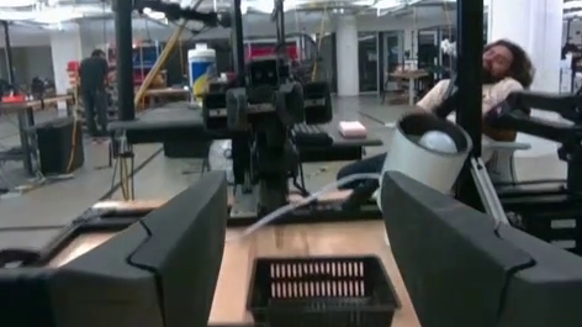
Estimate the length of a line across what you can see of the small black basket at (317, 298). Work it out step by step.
Actual size: about 16.3 cm
Opposite edges: (248, 296), (396, 296)
Size in the image = 396 - 248 = 148 px
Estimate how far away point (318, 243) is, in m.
0.634
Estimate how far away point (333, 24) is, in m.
4.102
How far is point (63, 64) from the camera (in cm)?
422.9
